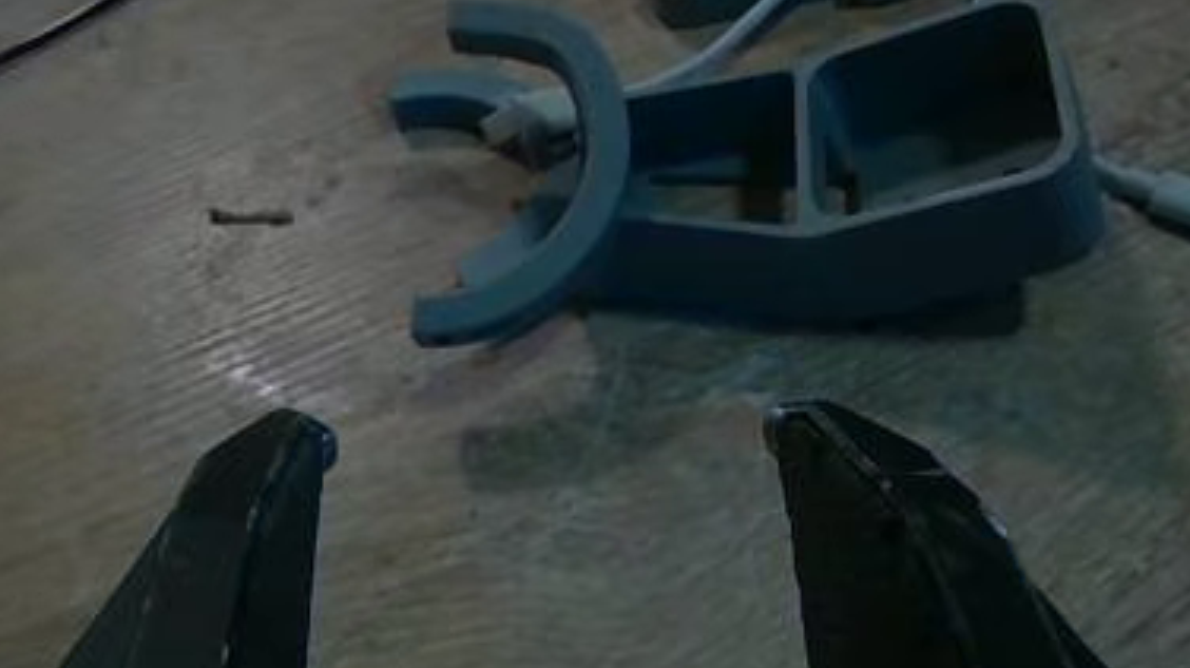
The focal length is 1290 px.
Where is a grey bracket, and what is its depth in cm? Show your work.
Position in the image: (840, 156)
Edge pixels: (712, 82), (774, 324)
Span in pixels = sqrt((774 - 712)**2 + (324 - 82)**2) = 250 px
Physical span ~ 4.5 cm
Distance = focal length * physical span / span in pixels = 1290 * 4.5 / 250 = 23.2 cm
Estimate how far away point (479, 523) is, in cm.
20.4
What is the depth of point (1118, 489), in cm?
19.3
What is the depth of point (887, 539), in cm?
8.8
